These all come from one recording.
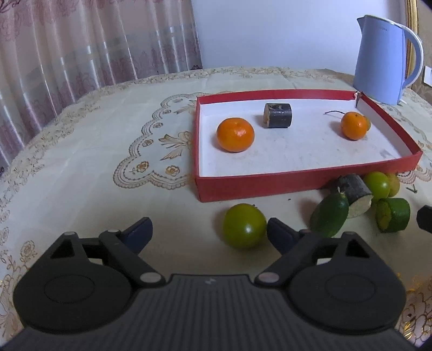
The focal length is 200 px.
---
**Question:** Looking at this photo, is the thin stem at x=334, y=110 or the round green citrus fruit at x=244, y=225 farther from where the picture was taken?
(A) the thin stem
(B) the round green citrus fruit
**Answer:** A

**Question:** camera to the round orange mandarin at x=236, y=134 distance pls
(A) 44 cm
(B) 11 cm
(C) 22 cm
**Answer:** C

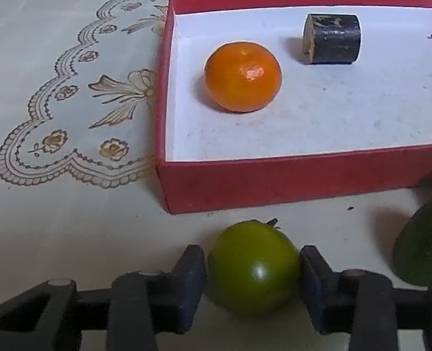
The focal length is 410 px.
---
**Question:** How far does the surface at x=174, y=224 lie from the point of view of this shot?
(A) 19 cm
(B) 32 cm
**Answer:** A

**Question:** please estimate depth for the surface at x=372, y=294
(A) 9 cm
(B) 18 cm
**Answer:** A

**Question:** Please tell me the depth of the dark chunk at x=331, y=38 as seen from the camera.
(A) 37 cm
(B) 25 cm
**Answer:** B

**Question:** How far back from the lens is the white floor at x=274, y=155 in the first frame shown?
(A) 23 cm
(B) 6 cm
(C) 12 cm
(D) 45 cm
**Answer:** A

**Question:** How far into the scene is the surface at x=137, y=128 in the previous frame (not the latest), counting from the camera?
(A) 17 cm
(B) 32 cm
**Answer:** B

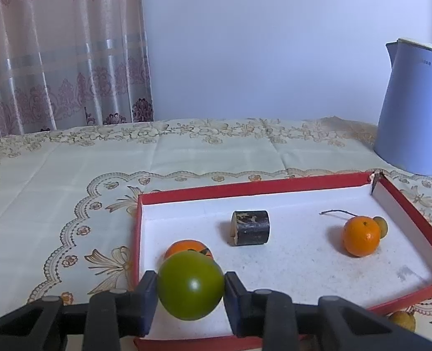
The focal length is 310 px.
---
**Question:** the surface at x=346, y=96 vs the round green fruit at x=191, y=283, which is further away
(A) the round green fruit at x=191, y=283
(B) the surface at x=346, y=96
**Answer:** B

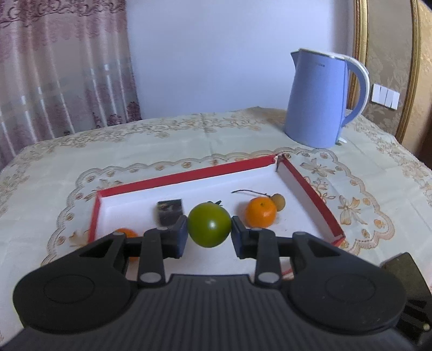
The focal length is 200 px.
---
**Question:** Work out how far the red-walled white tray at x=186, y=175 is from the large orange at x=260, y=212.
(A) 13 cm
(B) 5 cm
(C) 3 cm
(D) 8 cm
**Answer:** A

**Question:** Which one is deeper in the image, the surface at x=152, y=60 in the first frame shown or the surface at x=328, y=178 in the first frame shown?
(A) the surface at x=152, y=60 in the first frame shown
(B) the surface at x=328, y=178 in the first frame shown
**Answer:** A

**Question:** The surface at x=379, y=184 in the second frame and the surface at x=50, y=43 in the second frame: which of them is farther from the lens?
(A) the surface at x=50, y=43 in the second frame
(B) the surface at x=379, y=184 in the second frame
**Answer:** A

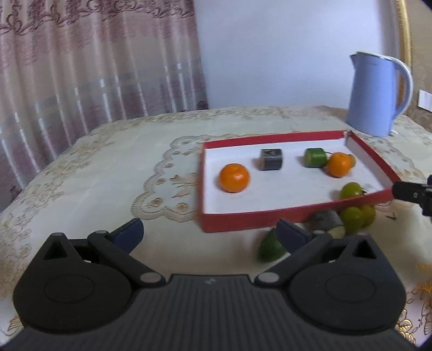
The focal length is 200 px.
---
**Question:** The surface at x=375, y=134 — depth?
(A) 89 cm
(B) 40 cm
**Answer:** B

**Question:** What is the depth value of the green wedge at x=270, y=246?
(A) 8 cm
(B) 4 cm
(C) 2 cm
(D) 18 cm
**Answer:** D

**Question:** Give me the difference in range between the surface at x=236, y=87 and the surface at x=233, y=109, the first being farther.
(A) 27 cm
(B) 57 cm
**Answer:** B

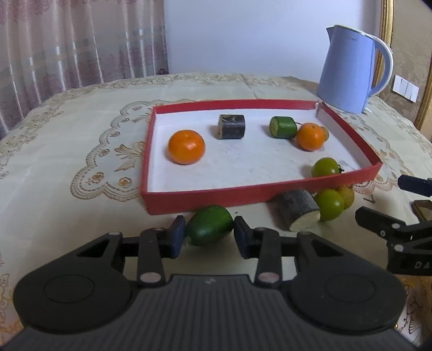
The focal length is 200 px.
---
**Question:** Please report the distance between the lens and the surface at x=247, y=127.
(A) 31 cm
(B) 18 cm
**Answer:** A

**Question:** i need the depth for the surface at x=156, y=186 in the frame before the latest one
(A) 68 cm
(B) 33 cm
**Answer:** B

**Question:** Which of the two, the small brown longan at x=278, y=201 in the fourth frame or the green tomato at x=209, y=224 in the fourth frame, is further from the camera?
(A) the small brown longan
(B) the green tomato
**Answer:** A

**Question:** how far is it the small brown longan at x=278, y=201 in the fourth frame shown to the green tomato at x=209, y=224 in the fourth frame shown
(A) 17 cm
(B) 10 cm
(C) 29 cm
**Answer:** A

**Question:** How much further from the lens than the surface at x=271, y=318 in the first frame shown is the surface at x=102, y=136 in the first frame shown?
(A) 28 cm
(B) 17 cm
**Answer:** A

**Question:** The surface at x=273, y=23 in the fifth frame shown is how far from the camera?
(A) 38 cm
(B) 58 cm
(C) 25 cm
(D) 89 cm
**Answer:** D

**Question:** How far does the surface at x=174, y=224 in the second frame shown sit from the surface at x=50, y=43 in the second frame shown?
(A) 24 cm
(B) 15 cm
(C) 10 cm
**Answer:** A

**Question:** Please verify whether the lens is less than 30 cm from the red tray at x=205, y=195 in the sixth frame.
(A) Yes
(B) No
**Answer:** A

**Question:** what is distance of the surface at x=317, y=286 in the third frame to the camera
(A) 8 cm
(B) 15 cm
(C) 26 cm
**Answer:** C

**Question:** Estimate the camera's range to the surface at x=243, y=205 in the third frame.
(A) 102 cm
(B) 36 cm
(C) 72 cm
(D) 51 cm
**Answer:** B

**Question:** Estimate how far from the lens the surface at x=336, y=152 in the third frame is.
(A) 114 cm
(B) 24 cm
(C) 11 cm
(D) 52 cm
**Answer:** D

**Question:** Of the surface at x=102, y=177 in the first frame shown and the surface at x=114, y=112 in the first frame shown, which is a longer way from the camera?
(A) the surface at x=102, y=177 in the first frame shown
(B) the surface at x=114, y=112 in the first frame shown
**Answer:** B

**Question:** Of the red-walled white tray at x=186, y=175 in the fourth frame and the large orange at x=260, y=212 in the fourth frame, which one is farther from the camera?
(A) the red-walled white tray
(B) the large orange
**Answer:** A

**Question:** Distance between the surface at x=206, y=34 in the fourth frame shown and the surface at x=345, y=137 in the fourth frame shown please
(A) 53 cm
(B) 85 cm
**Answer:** B

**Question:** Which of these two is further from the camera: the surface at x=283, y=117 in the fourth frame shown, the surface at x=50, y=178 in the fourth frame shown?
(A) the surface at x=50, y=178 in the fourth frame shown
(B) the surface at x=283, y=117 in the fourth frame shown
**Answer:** B

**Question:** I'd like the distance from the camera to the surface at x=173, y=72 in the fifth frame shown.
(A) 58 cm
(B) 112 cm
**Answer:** B

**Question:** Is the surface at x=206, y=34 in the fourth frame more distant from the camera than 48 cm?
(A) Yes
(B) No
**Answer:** A

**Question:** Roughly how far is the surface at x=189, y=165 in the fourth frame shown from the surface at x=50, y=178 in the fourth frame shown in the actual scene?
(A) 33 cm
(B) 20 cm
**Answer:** A

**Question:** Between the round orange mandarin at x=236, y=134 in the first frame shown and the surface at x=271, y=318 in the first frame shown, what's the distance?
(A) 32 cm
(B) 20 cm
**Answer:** B

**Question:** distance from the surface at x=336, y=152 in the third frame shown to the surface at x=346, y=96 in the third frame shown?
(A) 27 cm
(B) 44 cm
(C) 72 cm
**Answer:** C

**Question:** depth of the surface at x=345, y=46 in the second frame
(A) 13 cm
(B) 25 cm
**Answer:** B

